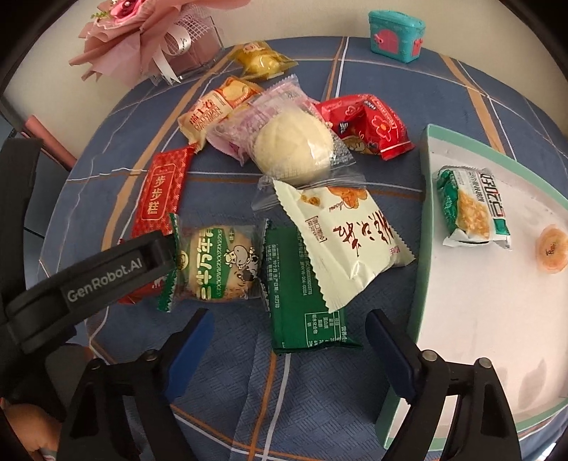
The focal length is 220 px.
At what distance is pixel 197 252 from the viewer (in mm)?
122

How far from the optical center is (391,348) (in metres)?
0.077

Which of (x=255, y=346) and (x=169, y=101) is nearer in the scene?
(x=255, y=346)

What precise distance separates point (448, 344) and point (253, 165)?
0.209 m

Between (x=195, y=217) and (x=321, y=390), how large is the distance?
0.546 ft

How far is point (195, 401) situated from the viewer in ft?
0.413

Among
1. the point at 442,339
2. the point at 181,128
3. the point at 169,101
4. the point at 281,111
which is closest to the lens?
the point at 442,339

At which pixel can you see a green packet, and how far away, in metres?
[307, 294], 0.115 metres

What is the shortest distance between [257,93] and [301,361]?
0.836 feet

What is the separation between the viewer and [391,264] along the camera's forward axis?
0.120 metres

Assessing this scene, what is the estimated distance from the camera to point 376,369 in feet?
0.376

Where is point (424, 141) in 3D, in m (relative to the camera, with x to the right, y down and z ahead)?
(0.109, -0.086, 0.133)

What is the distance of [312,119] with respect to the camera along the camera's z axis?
127 millimetres

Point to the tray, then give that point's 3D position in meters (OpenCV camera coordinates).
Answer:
(422, 248), at (0.088, -0.001, 0.123)

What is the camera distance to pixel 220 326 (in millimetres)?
142

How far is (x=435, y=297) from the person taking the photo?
0.391ft

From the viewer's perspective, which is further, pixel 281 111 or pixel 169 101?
pixel 169 101

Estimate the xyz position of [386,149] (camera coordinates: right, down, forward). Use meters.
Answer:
(0.067, -0.067, 0.126)

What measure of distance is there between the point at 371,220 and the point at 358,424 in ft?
0.431
